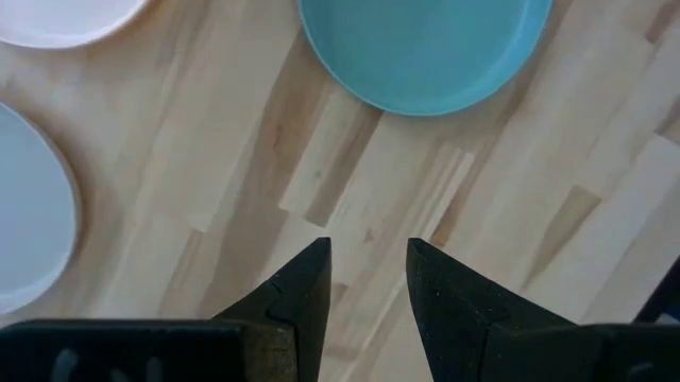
Prompt: Would the grey-white plate at (x=27, y=224) remain out ahead of the end effector after it moves 8 centimetres forward?
Response: Yep

Prompt: Would the teal plate at (x=425, y=53) remain out ahead of the end effector after it moves 40 centimetres forward?
Response: Nope

Prompt: In the image, to point at the teal plate at (x=425, y=53), up or down for the end effector?
Response: Up

Prompt: How far do I need to slide sideways to line up with the grey-white plate at (x=27, y=224)? No need to be exact. Spell it out.
Response: Twenty-seven centimetres to the left

Prompt: Give the lateral move that would center the gripper on the teal plate at (x=425, y=53). No need to be exact. Spell it out.
Response: Five centimetres to the right

